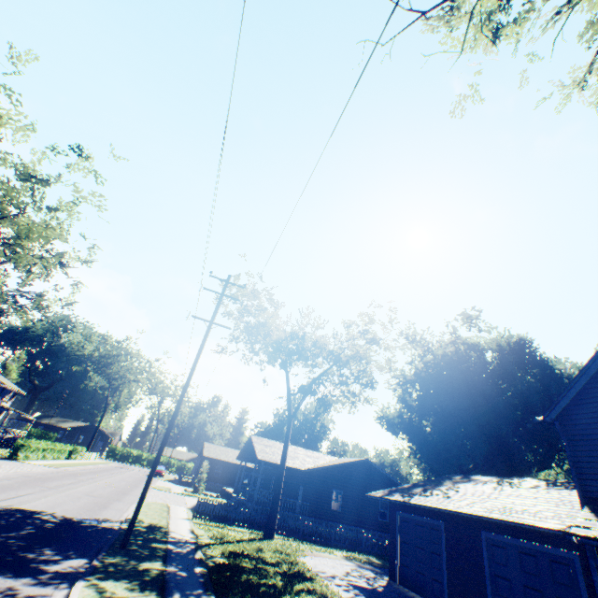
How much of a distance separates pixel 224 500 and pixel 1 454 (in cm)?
2381

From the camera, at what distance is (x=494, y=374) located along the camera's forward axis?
3741 cm

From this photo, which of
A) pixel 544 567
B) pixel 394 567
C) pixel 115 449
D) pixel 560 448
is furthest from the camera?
pixel 115 449

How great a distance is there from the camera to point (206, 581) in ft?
30.1

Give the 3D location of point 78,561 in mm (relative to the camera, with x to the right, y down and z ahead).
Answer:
(-6514, 7759, 8852)

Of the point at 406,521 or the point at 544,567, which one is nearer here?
the point at 544,567

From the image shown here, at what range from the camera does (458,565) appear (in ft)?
40.8

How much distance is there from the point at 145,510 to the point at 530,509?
779 inches

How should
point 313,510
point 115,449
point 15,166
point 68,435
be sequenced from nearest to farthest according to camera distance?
point 15,166 < point 313,510 < point 115,449 < point 68,435

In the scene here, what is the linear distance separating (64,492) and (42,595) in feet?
51.7

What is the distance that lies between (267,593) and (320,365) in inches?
861

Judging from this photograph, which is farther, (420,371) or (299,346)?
(420,371)

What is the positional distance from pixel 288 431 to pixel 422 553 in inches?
422

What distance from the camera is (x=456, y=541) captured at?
12867 mm

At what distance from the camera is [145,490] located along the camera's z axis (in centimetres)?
1128

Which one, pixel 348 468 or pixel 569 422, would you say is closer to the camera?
pixel 569 422

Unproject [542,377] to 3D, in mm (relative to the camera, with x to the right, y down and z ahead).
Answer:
(28899, 9263, 35500)

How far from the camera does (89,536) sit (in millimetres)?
11266

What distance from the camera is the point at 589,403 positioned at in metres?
10.2

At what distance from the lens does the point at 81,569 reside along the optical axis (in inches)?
328

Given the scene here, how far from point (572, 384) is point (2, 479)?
29715mm

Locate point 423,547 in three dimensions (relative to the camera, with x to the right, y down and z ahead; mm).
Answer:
(5974, 11881, 14320)

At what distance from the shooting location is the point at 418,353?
139 feet
